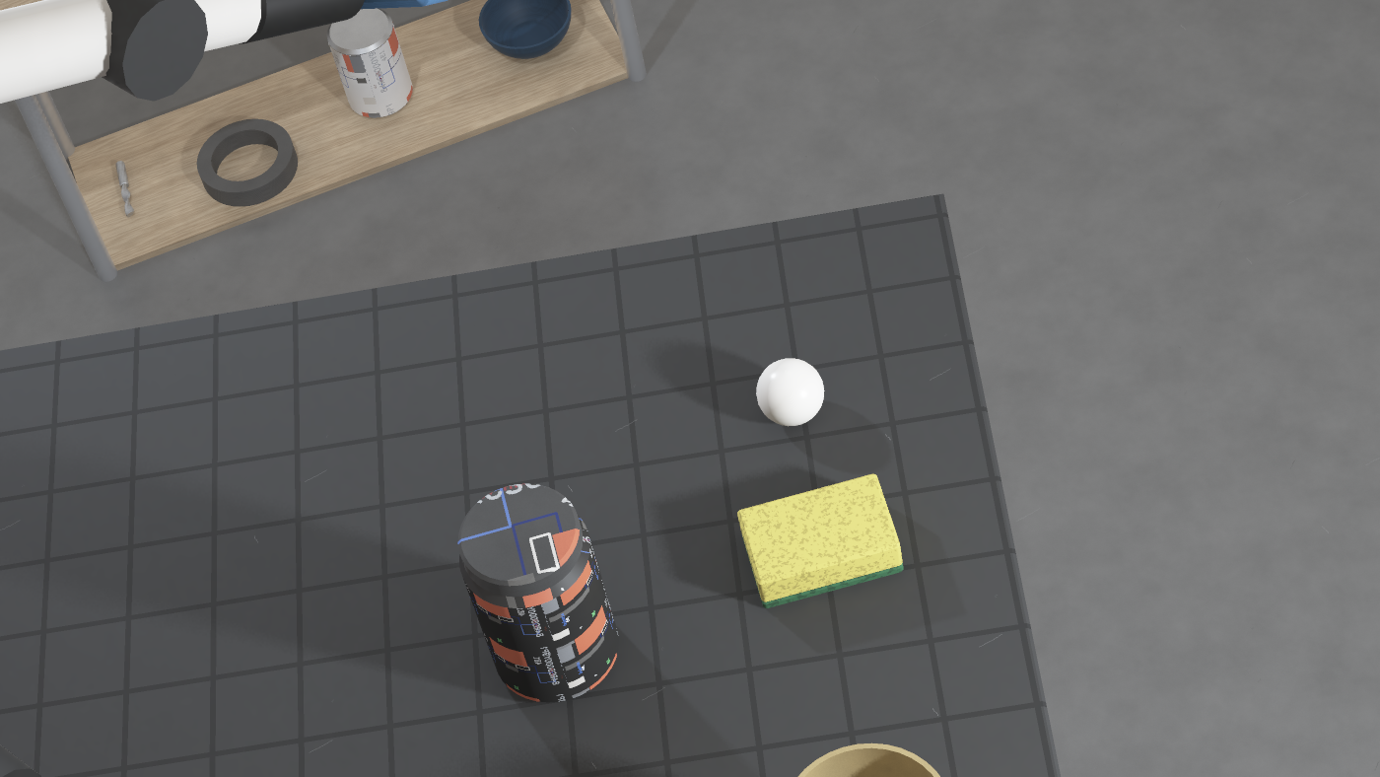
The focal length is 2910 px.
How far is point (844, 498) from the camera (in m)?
1.724
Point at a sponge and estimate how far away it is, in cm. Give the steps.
Pixel: (820, 540)
Opposite edges: (749, 560), (891, 521)
Size in the image = √((891 - 749)² + (560 - 521)²) = 147 px
Physical size ≈ 8.6 cm
Distance from the camera = focal length · physical size / size in the image = 2910 · 8.6 / 147 = 170.2 cm
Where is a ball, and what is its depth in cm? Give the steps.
Pixel: (790, 391)
Opposite edges: (756, 391), (823, 391)
Size in the image = 823 - 756 = 67 px
Physical size ≈ 4.1 cm
Distance from the camera = focal length · physical size / size in the image = 2910 · 4.1 / 67 = 178.1 cm
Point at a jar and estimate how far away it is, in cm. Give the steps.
Pixel: (537, 593)
Opposite edges: (477, 614), (598, 570)
Size in the image = √((598 - 477)² + (614 - 570)²) = 129 px
Physical size ≈ 7.2 cm
Distance from the camera = focal length · physical size / size in the image = 2910 · 7.2 / 129 = 162.4 cm
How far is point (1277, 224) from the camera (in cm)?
299.3
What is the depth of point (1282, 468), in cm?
280.9
